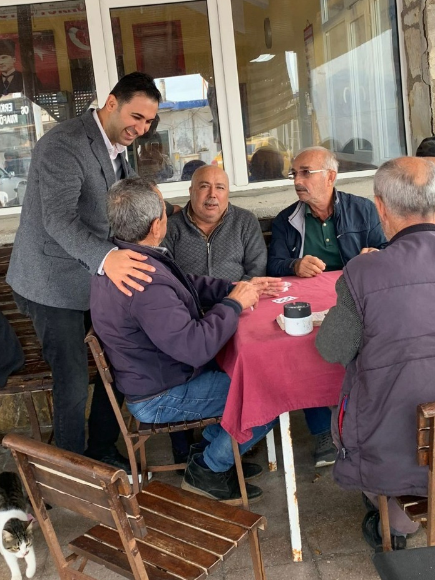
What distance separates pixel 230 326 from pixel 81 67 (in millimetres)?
2532

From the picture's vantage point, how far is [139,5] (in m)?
4.39

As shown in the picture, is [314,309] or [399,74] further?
[399,74]

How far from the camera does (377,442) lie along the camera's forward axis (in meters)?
2.18

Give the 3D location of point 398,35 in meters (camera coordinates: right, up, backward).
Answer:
(1.20, 1.69, -4.58)

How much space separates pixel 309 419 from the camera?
3588mm

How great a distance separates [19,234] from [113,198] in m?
0.88

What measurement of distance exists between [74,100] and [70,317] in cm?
177

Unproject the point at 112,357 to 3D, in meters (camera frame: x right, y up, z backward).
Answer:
(-0.42, -0.27, -2.87)

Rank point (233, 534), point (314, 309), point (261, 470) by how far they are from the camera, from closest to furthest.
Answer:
point (233, 534) → point (314, 309) → point (261, 470)

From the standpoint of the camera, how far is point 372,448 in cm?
220

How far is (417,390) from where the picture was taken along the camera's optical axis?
82.3 inches

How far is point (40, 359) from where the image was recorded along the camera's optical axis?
3.97 meters

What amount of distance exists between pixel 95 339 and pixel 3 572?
1.00m

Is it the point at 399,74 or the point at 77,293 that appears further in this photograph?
the point at 399,74

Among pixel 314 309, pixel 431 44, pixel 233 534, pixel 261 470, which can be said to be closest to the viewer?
pixel 233 534

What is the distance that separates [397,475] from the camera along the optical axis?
2.20 metres

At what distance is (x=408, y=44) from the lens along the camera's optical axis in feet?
14.7

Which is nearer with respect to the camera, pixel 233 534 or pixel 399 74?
pixel 233 534

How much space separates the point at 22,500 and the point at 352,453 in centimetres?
142

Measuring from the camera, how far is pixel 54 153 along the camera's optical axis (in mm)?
3110

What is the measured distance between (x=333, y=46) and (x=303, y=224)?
5.04ft

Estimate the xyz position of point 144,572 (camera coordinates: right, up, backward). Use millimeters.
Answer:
(-180, -693, -1810)
